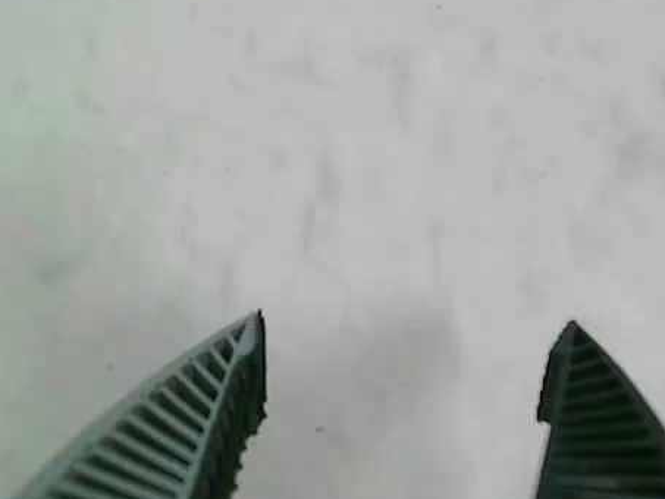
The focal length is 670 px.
From the camera's viewpoint, the farther of the spot at 593,350 and the spot at 470,55 is the spot at 470,55.
In camera coordinates, the spot at 229,267 has a depth of 16.1 centimeters.
The distance between the lens and the spot at 605,206 is 15.1 centimeters.
In camera coordinates, the spot at 427,181 has a depth of 15.9 centimeters.
Seen from the camera, the spot at 457,498 lies at a depth of 14.3 centimeters.
The distance from the camera to the spot at 28,338 is 16.6 centimeters.
Going straight from the spot at 470,55 to the spot at 457,498 covers 10.1 centimeters.
A string stretched from the spot at 427,181 to the spot at 593,350 would measure 5.8 centimeters.
